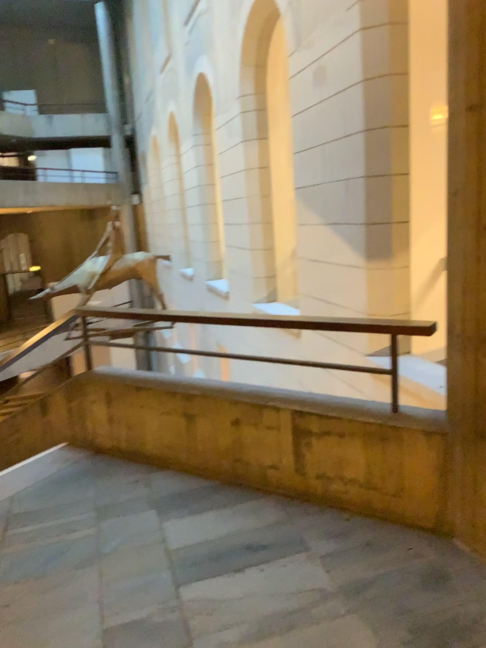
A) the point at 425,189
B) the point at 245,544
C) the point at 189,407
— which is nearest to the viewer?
the point at 245,544

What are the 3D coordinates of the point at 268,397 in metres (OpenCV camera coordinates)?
(0.14, 0.43, 2.89)

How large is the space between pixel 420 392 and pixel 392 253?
137 centimetres

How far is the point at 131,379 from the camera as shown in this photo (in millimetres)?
3396

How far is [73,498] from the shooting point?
9.76ft

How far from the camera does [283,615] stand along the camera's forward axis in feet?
6.56

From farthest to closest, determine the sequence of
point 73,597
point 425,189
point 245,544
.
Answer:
point 425,189
point 245,544
point 73,597

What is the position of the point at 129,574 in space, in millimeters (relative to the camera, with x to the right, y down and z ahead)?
(-483, 1104, 2299)

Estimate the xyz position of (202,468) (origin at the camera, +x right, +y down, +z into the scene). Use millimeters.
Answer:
(-232, 890, 3156)

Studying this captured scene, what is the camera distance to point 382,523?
253 cm

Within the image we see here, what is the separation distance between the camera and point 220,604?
6.84 ft

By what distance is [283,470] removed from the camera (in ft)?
9.34

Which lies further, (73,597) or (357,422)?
(357,422)

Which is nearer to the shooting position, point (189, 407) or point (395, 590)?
point (395, 590)

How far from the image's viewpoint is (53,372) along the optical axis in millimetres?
3990

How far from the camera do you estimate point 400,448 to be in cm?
248

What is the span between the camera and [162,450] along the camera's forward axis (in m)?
3.33

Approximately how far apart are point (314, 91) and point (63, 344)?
10.5ft

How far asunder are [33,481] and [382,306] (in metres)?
3.11

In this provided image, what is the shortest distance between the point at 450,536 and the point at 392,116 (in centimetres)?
335

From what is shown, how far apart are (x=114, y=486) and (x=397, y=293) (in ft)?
9.61

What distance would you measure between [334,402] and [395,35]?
3.23m
